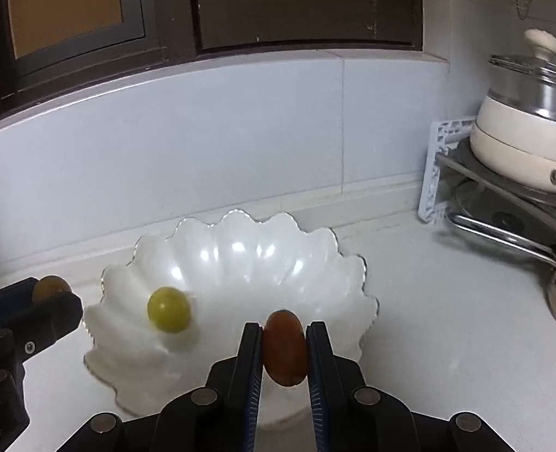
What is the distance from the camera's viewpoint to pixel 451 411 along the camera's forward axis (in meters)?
0.241

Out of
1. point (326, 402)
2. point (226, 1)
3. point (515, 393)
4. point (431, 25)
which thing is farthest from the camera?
point (431, 25)

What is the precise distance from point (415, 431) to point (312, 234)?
32.9 cm

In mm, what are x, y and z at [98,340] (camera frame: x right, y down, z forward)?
(-171, 106, 272)

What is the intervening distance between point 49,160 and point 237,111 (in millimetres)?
244

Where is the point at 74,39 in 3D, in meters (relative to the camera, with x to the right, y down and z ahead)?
(-0.313, -0.291, 0.387)

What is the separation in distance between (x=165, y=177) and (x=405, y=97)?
1.148 feet

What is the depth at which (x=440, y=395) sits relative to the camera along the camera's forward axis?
10.17 inches

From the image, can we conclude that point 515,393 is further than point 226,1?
No

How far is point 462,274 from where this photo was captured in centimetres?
39.4

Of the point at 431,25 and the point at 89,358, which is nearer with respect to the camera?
the point at 89,358

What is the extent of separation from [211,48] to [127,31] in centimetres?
15.2

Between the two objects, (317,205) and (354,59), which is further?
(317,205)

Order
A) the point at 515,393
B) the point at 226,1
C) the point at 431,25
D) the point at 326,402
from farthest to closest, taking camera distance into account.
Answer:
the point at 431,25
the point at 226,1
the point at 515,393
the point at 326,402

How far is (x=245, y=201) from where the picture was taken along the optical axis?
45.6cm

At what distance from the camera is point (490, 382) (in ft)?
0.847

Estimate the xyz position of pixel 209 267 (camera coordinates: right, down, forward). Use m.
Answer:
(-0.084, 0.050, 0.405)

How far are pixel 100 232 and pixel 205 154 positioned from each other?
0.588 feet

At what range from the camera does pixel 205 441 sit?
0.200 feet

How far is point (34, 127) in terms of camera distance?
0.314 m

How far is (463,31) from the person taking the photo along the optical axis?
39.5 centimetres

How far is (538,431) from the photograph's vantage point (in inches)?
7.77

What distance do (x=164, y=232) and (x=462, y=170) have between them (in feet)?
1.320
